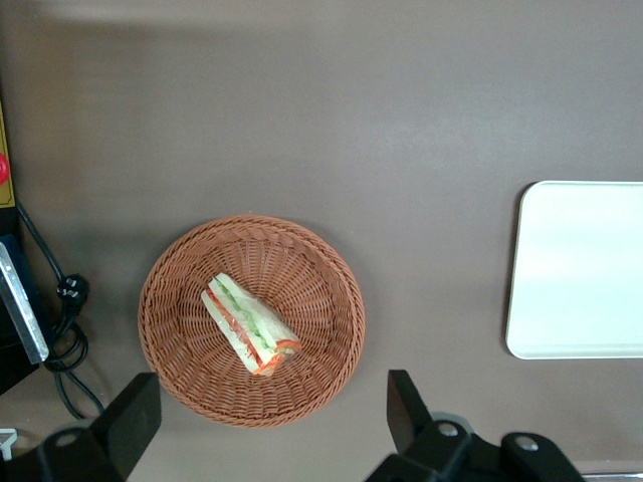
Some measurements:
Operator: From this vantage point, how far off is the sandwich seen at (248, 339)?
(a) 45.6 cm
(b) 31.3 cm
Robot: a
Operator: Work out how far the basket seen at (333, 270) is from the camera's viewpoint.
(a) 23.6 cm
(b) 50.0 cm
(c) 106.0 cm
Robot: b
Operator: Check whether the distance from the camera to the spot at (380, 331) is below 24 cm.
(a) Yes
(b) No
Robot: b
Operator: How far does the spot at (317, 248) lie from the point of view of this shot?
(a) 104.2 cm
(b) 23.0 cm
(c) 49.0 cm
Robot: c
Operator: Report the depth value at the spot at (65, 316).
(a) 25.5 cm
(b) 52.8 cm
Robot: b
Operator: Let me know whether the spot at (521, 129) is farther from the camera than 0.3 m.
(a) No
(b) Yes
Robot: b
